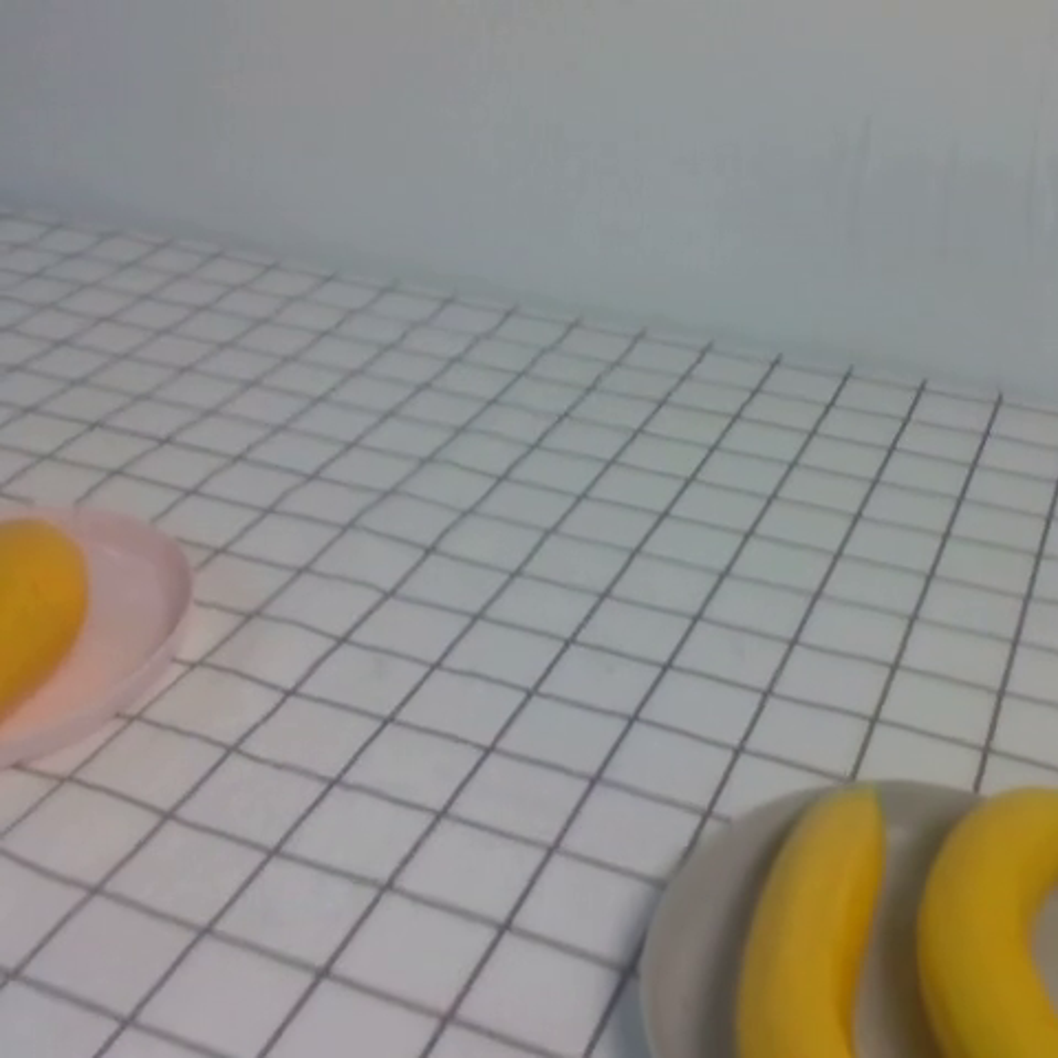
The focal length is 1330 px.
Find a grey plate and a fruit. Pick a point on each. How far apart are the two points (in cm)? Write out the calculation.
Grey plate: pixel (697, 931), depth ~ 47.0 cm
Fruit: pixel (810, 926), depth ~ 43.0 cm
Offset in the image plane ~ 3.8 cm
Depth offset = 47.0 - 43.0 = 4.0 cm
Total distance = sqrt(offset in the image plane**2 + depth offset**2) = sqrt(3.8**2 + 4.0**2) = 5.5 cm
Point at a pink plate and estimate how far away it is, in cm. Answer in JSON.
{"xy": [139, 571], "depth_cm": 65.9}
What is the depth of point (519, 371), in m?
0.881
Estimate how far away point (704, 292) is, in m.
0.883
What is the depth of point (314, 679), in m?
0.606
